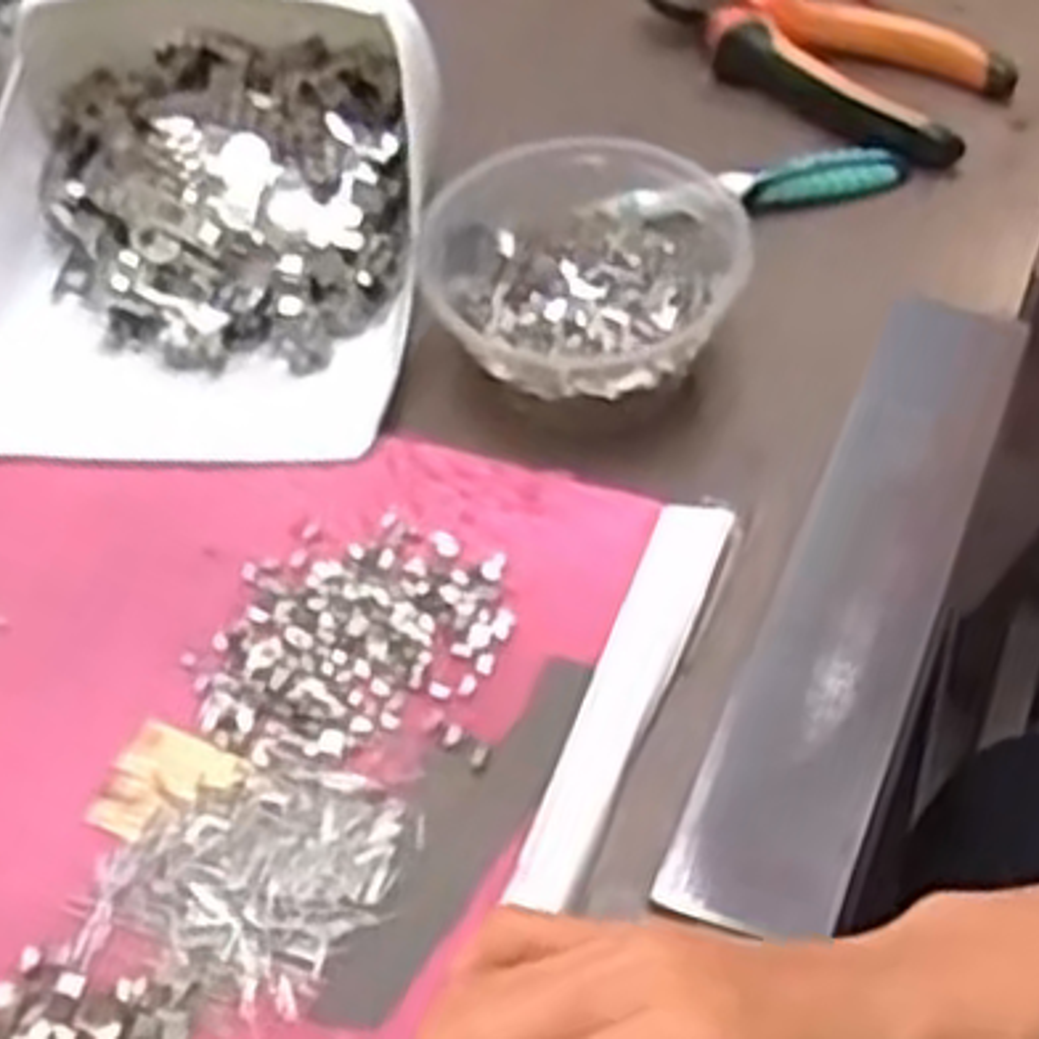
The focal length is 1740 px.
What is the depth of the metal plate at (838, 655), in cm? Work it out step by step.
Edges: (968, 312), (735, 932)
True span ≈ 20.3 cm
Apparent span = √((968 − 735)² + (932 − 312)²) = 662 px
Distance = focal length × true span / apparent span = 1740 × 20.3 / 662 = 53.4 cm
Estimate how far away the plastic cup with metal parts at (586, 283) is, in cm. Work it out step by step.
Edges: (417, 264), (755, 264)
True span ≈ 11.4 cm
Apparent span = 755 − 417 = 338 px
Distance = focal length × true span / apparent span = 1740 × 11.4 / 338 = 58.7 cm
